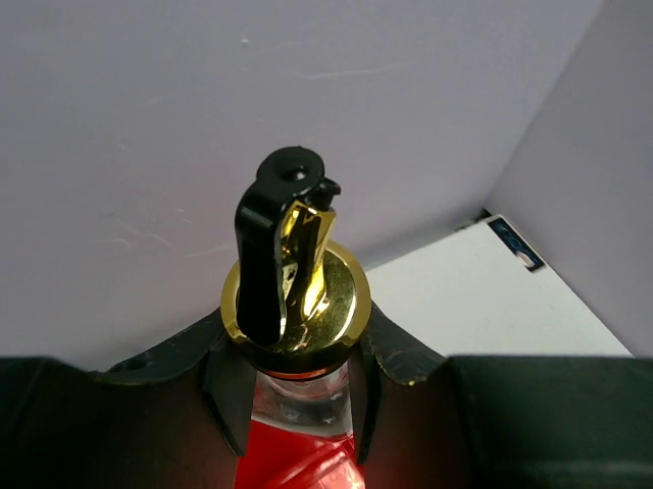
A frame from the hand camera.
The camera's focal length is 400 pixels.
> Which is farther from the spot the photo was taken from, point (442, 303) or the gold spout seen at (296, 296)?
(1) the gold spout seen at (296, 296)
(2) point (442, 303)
2
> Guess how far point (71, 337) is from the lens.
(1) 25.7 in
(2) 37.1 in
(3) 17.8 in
3
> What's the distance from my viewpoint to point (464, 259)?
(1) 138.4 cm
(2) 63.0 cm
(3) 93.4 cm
2
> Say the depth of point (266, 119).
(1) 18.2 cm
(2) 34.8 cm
2
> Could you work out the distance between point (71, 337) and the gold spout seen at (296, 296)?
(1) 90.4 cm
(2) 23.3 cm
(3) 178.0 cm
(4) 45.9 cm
4
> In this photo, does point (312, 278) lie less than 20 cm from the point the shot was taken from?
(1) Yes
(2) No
1
